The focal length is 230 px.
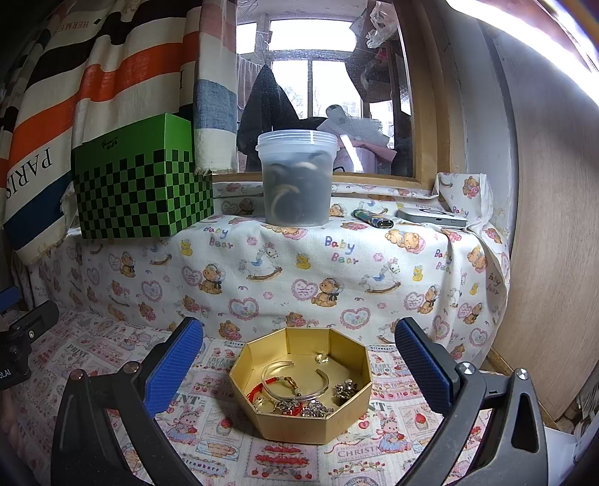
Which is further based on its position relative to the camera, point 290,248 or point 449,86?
point 449,86

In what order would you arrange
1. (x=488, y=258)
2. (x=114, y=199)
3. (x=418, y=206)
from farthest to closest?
(x=418, y=206), (x=488, y=258), (x=114, y=199)

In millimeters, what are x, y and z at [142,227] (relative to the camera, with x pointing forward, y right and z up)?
(209, -172, 27)

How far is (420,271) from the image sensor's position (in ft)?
0.770

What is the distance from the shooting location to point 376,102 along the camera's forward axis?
0.406 metres

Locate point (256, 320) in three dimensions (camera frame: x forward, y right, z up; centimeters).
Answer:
(26.2, -5.1, -8.1)

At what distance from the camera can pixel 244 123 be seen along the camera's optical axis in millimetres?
511

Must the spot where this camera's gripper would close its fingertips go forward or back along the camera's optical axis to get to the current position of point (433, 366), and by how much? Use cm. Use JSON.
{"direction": "back", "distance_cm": 6.4}

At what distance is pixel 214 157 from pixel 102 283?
25.7 cm

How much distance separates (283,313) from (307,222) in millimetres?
107

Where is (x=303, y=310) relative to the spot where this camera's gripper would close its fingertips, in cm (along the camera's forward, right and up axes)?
(12.7, 0.4, -2.9)

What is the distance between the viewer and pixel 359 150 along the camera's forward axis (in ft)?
1.288

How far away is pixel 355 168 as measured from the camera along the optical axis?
0.402 meters

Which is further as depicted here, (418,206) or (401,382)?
(418,206)

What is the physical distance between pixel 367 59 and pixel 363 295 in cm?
52.4

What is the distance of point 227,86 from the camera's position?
0.773ft

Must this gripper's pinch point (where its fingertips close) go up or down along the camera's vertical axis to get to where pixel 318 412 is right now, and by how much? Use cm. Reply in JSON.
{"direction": "down", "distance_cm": 10.1}

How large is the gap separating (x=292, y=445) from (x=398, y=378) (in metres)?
0.133

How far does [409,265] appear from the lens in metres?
0.231

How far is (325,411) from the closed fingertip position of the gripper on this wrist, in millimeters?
109

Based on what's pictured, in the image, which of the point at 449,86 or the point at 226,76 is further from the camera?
the point at 449,86

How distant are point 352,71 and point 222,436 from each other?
2.170 ft

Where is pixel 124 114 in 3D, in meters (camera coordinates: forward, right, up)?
(0.250, -0.298, 0.235)

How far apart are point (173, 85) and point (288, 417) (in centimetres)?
44.4

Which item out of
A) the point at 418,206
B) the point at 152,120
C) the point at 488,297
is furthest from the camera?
the point at 418,206

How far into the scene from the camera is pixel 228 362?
228 millimetres

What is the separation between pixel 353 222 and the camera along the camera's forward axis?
266 millimetres
